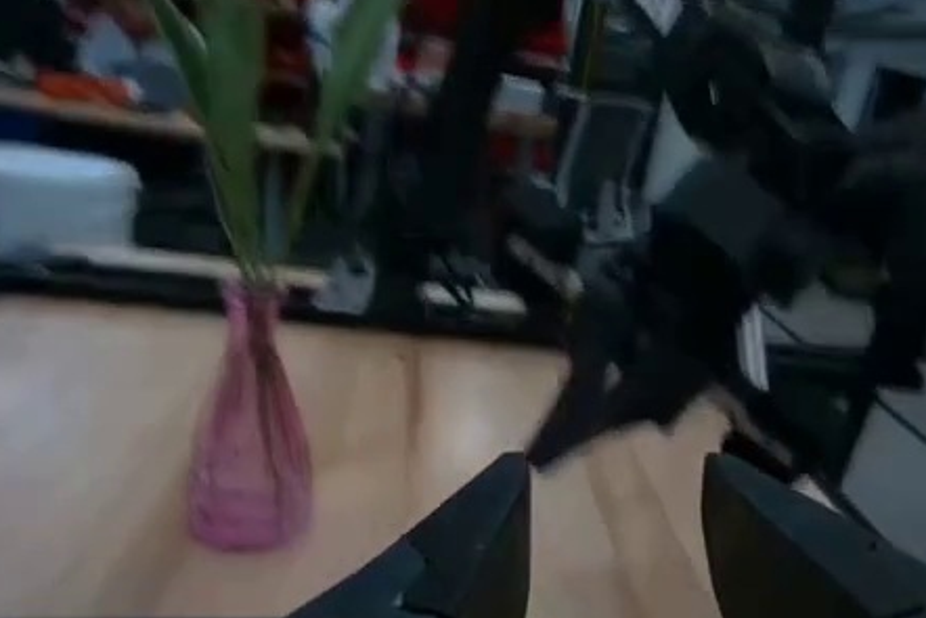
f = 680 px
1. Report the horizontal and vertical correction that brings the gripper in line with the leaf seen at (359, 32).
10.2 cm to the left; 9.5 cm up.
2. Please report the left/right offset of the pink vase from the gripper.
17.9 cm to the left.
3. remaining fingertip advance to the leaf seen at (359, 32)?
24.0 cm.
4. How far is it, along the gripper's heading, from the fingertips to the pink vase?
23.3 cm.
